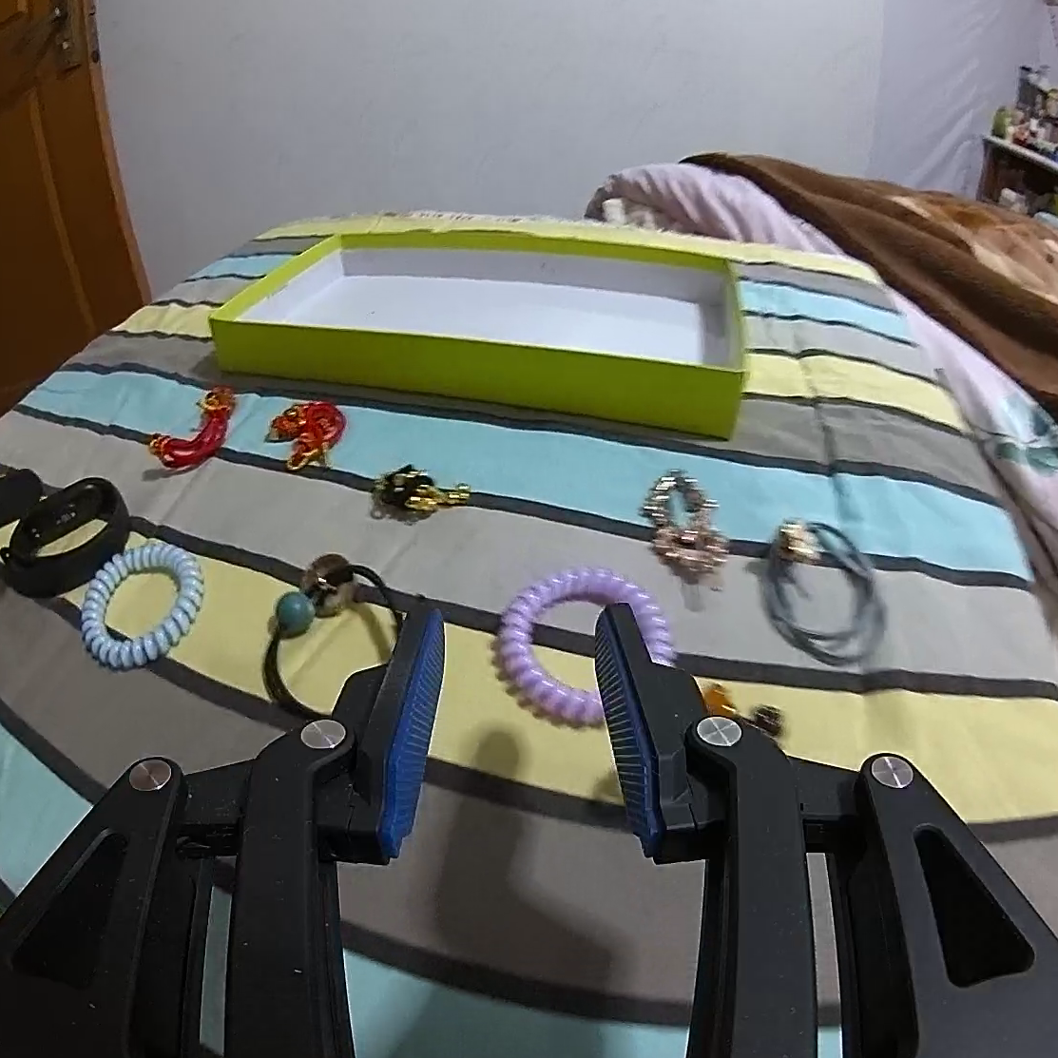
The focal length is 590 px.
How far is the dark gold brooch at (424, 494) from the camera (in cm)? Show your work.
Actual size ≈ 3.2 cm
Opposite edges: (378, 480), (458, 506)
Apparent size = √((458 - 378)² + (506 - 480)²) = 84 px
Depth = focal length × actual size / apparent size = 590 × 3.2 / 84 = 22.5 cm
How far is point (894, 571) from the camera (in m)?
0.179
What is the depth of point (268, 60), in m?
0.955
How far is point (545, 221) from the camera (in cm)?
48.4
